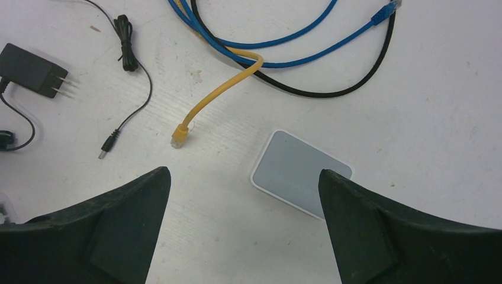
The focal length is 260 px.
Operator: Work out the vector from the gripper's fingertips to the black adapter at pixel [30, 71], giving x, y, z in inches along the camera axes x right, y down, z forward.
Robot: [-8.5, -3.5, 4.1]
